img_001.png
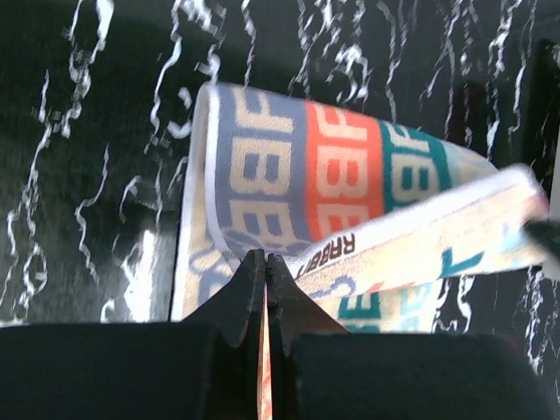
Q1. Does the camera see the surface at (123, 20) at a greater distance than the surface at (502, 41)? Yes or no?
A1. no

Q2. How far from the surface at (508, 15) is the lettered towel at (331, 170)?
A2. about 29.0 cm

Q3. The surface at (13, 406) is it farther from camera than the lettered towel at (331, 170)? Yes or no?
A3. no

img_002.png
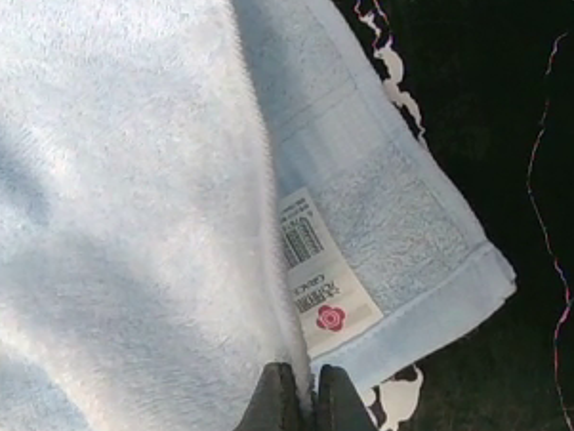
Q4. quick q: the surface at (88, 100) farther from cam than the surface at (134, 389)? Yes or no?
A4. yes

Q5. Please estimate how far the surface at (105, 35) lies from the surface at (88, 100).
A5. about 1.8 cm

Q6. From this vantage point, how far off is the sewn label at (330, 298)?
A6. about 23.0 cm

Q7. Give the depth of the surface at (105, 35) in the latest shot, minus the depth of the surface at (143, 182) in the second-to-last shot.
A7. -3.3 cm

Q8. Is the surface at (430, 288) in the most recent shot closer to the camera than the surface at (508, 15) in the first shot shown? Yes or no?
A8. yes

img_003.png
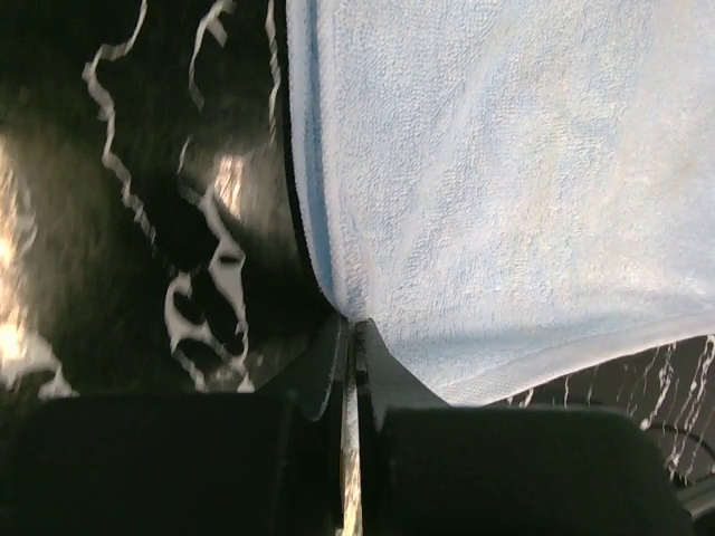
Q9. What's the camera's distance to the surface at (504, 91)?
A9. about 16.1 cm

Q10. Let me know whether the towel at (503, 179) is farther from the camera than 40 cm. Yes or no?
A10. no

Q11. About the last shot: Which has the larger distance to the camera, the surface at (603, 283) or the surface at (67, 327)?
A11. the surface at (603, 283)

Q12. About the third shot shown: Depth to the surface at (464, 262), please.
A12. about 17.2 cm

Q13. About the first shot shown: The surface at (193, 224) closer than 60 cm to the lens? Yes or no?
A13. yes

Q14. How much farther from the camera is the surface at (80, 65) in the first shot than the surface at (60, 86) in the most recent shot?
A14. 11.4 cm

